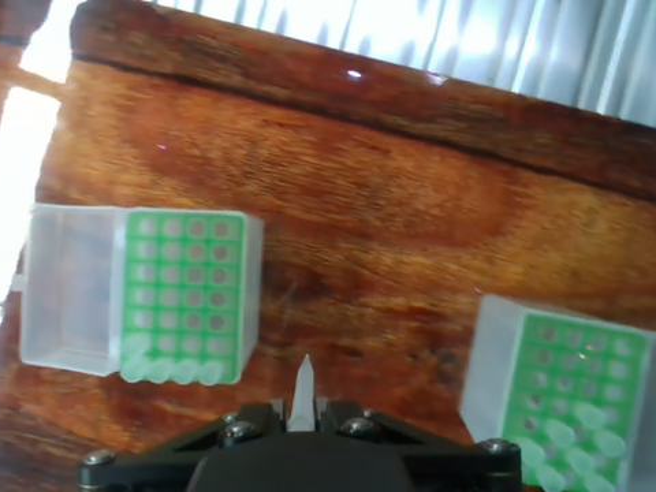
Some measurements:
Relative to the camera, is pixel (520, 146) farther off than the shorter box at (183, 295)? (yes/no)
Yes

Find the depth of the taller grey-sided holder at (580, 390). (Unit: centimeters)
45 cm

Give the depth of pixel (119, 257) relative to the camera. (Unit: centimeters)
45 cm

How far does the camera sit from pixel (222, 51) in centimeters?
57 cm

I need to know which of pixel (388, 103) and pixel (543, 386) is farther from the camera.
Pixel (388, 103)

